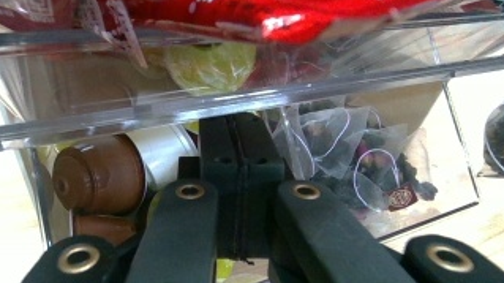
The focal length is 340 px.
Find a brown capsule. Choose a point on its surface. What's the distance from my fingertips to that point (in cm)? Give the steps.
Where the fingertips would meet: pixel (236, 163), depth ≈ 11.2 cm
Brown capsule: pixel (100, 168), depth ≈ 17.3 cm
Ahead = object depth − fingertip depth = 17.3 − 11.2 = 6.1 cm
Right of the fingertips ≈ -6.3 cm
Down from the fingertips ≈ 0.6 cm
Total distance = √(ahead² + right² + down²) = √(6.1² + (-6.3)² + 0.6²) = 8.8 cm
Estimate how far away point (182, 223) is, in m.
0.068
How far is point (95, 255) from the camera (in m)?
0.060
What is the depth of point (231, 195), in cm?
8.5
